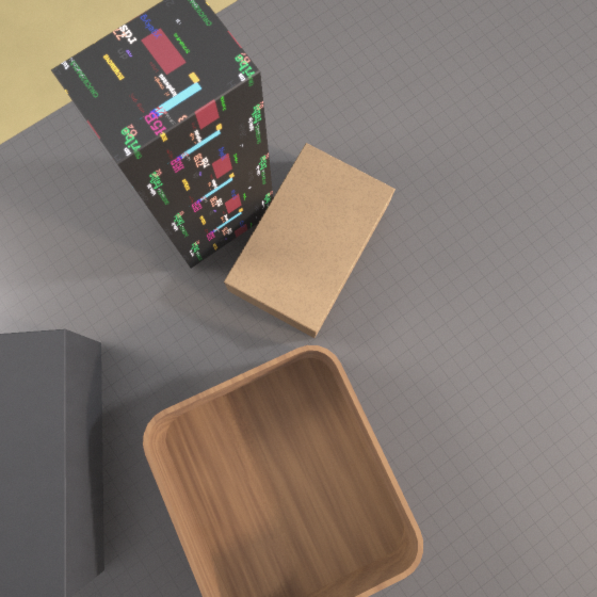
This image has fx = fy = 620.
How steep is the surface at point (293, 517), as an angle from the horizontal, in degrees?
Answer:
0
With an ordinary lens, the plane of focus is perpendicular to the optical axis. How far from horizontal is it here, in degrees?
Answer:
11
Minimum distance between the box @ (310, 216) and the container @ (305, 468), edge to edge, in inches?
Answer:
0.6
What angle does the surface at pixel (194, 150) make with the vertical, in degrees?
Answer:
0
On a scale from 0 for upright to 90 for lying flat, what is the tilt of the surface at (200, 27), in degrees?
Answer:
90
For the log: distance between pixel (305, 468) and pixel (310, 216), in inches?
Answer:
8.5
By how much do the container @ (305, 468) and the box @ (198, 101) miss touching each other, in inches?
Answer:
4.5
